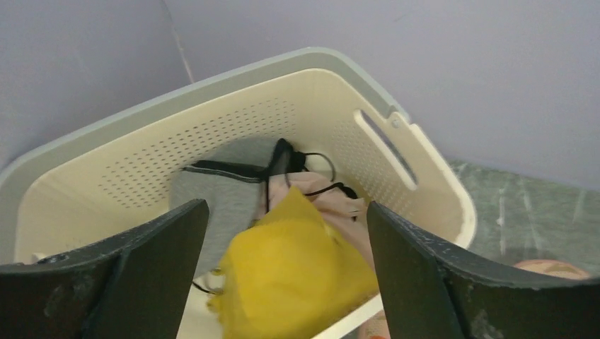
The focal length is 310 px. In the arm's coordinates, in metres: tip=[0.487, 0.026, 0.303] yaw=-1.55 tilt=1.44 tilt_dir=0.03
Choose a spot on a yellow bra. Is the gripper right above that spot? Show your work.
Yellow bra: at (290, 275)
Where the gripper would land: (296, 283)
Gap right in the image ≈ -0.007 m
Gap up in the image ≈ 0.008 m
Image right, in the arm's axes = (cos(yaw), sin(yaw)) = (cos(-1.55), sin(-1.55)) = (0.021, -1.000)
Image up, in the arm's axes = (-sin(yaw), cos(yaw)) = (1.000, 0.021)
Move = gap right * image right + gap up * image up = -0.007 * (0.021, -1.000) + 0.008 * (1.000, 0.021) = (0.008, 0.007) m
Goal = tip + move = (0.487, 0.026) + (0.008, 0.007) = (0.495, 0.033) m
Distance to move = sqrt(0.008^2 + 0.007^2) = 0.011 m
Lined up (within 0.02 m)? 0.011 < 0.02, so yes
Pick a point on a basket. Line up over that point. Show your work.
Basket: at (424, 155)
Where the gripper would land: (296, 283)
Gap right in the image ≈ 0.119 m
Gap up in the image ≈ 0.099 m
Image right, in the arm's axes = (cos(yaw), sin(yaw)) = (cos(-1.55), sin(-1.55)) = (0.021, -1.000)
Image up, in the arm's axes = (-sin(yaw), cos(yaw)) = (1.000, 0.021)
Move = gap right * image right + gap up * image up = 0.119 * (0.021, -1.000) + 0.099 * (1.000, 0.021) = (0.101, -0.117) m
Goal = tip + move = (0.487, 0.026) + (0.101, -0.117) = (0.588, -0.091) m
Distance to move = sqrt(0.101^2 + (-0.117)^2) = 0.155 m
Lined up before the move (within 0.02 m)? 0.155 >= 0.02, so no
